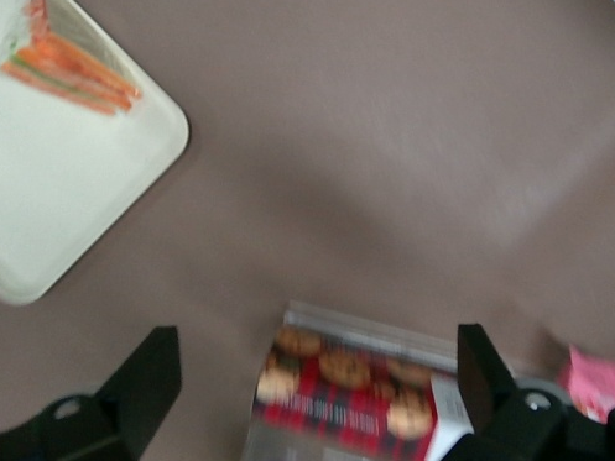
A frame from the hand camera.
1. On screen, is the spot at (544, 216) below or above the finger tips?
Above
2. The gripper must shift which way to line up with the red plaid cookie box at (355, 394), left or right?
Right
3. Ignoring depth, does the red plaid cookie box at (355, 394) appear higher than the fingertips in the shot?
No
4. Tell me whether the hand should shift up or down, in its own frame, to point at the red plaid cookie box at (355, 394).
Down
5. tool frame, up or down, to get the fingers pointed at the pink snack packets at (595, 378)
Down
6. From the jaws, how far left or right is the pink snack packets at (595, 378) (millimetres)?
Right: 224 mm
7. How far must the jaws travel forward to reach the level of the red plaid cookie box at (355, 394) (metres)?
Roughly 0.204 m
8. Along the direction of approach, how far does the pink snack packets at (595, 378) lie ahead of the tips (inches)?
Roughly 9.7 in
